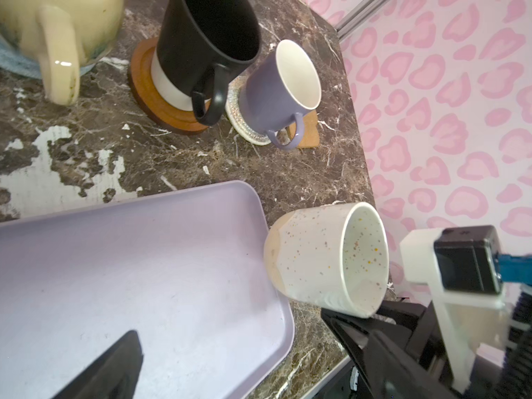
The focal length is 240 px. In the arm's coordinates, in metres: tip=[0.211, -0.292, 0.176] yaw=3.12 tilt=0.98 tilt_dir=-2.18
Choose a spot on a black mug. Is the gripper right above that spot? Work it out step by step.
Black mug: pixel (186, 76)
Going straight down, the gripper lands at: (133, 313)
Gap right in the image ≈ 0.004 m
Gap up in the image ≈ 0.203 m
Image right, in the arm's axes = (cos(yaw), sin(yaw)) = (cos(3.12), sin(3.12)) = (-1.000, 0.022)
Image up, in the arm's axes = (-sin(yaw), cos(yaw)) = (-0.022, -1.000)
Move = gap right × image right + gap up × image up = 0.004 × (-1.000, 0.022) + 0.203 × (-0.022, -1.000) = (-0.008, -0.203) m
Target = tip + move = (0.211, -0.292) + (-0.008, -0.203) = (0.203, -0.495) m
Distance to move = √((-0.008)² + (-0.203)²) = 0.203 m
Lined up (within 0.02 m)? 0.203 ≥ 0.02, so no
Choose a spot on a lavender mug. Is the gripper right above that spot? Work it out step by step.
Lavender mug: pixel (279, 95)
Going straight down, the gripper lands at: (133, 313)
Gap right in the image ≈ 0.113 m
Gap up in the image ≈ 0.230 m
Image right, in the arm's axes = (cos(yaw), sin(yaw)) = (cos(3.12), sin(3.12)) = (-1.000, 0.022)
Image up, in the arm's axes = (-sin(yaw), cos(yaw)) = (-0.022, -1.000)
Move = gap right × image right + gap up × image up = 0.113 × (-1.000, 0.022) + 0.230 × (-0.022, -1.000) = (-0.118, -0.228) m
Target = tip + move = (0.211, -0.292) + (-0.118, -0.228) = (0.093, -0.520) m
Distance to move = √((-0.118)² + (-0.228)²) = 0.257 m
Lined up (within 0.02 m)? 0.257 ≥ 0.02, so no
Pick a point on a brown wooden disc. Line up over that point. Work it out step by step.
Brown wooden disc: pixel (177, 120)
Going straight down, the gripper lands at: (133, 313)
Gap right in the image ≈ 0.018 m
Gap up in the image ≈ 0.193 m
Image right, in the arm's axes = (cos(yaw), sin(yaw)) = (cos(3.12), sin(3.12)) = (-1.000, 0.022)
Image up, in the arm's axes = (-sin(yaw), cos(yaw)) = (-0.022, -1.000)
Move = gap right × image right + gap up × image up = 0.018 × (-1.000, 0.022) + 0.193 × (-0.022, -1.000) = (-0.022, -0.193) m
Target = tip + move = (0.211, -0.292) + (-0.022, -0.193) = (0.189, -0.485) m
Distance to move = √((-0.022)² + (-0.193)²) = 0.194 m
Already lined up (within 0.02 m)? 0.194 ≥ 0.02, so no
